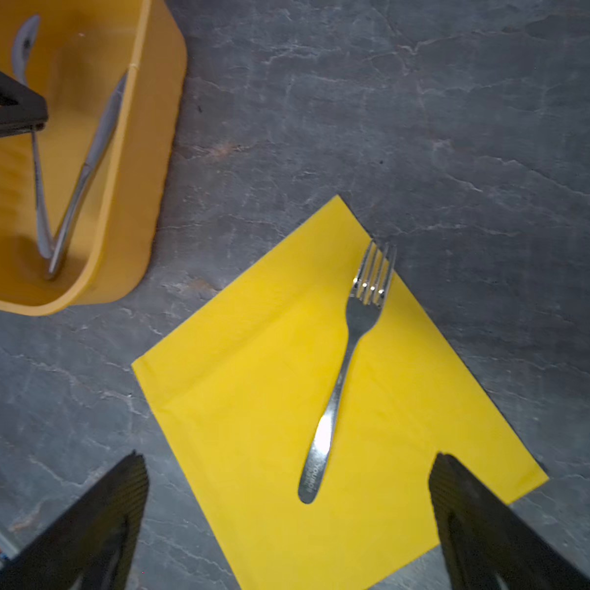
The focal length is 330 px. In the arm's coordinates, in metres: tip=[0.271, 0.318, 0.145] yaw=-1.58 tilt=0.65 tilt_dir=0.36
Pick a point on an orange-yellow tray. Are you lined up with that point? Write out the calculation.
Orange-yellow tray: pixel (137, 204)
Going straight down, the gripper lands at: (335, 391)
Gap right in the image ≈ -0.128 m
Gap up in the image ≈ 0.119 m
Image right, in the arm's axes = (cos(yaw), sin(yaw)) = (cos(-1.58), sin(-1.58)) = (-0.009, -1.000)
Image up, in the arm's axes = (-sin(yaw), cos(yaw)) = (1.000, -0.009)
Move = gap right · image right + gap up · image up = -0.128 · (-0.009, -1.000) + 0.119 · (1.000, -0.009) = (0.120, 0.127) m
Target = tip + move = (0.271, 0.318) + (0.120, 0.127) = (0.391, 0.445) m
Length of the move = √(0.120² + 0.127²) = 0.175 m
Lined up (within 0.02 m)? 0.175 ≥ 0.02, so no
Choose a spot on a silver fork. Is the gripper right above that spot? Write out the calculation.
Silver fork: pixel (346, 358)
Going straight down, the gripper lands at: (335, 391)
Gap right in the image ≈ 0.008 m
Gap up in the image ≈ 0.020 m
Image right, in the arm's axes = (cos(yaw), sin(yaw)) = (cos(-1.58), sin(-1.58)) = (-0.009, -1.000)
Image up, in the arm's axes = (-sin(yaw), cos(yaw)) = (1.000, -0.009)
Move = gap right · image right + gap up · image up = 0.008 · (-0.009, -1.000) + 0.020 · (1.000, -0.009) = (0.020, -0.008) m
Target = tip + move = (0.271, 0.318) + (0.020, -0.008) = (0.291, 0.310) m
Length of the move = √(0.020² + (-0.008)²) = 0.022 m
Lined up (within 0.02 m)? 0.022 ≥ 0.02, so no
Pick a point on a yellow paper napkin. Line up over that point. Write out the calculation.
Yellow paper napkin: pixel (249, 398)
Going straight down, the gripper lands at: (335, 391)
Gap right in the image ≈ -0.061 m
Gap up in the image ≈ -0.008 m
Image right, in the arm's axes = (cos(yaw), sin(yaw)) = (cos(-1.58), sin(-1.58)) = (-0.009, -1.000)
Image up, in the arm's axes = (-sin(yaw), cos(yaw)) = (1.000, -0.009)
Move = gap right · image right + gap up · image up = -0.061 · (-0.009, -1.000) + (-0.008) · (1.000, -0.009) = (-0.007, 0.061) m
Target = tip + move = (0.271, 0.318) + (-0.007, 0.061) = (0.264, 0.379) m
Length of the move = √((-0.007)² + 0.061²) = 0.061 m
Lined up to begin with (within 0.02 m)? 0.061 ≥ 0.02, so no
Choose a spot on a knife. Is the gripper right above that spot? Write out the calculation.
Knife: pixel (96, 148)
Going straight down, the gripper lands at: (335, 391)
Gap right in the image ≈ -0.198 m
Gap up in the image ≈ 0.183 m
Image right, in the arm's axes = (cos(yaw), sin(yaw)) = (cos(-1.58), sin(-1.58)) = (-0.009, -1.000)
Image up, in the arm's axes = (-sin(yaw), cos(yaw)) = (1.000, -0.009)
Move = gap right · image right + gap up · image up = -0.198 · (-0.009, -1.000) + 0.183 · (1.000, -0.009) = (0.185, 0.196) m
Target = tip + move = (0.271, 0.318) + (0.185, 0.196) = (0.456, 0.514) m
Length of the move = √(0.185² + 0.196²) = 0.270 m
Lined up (within 0.02 m)? 0.270 ≥ 0.02, so no
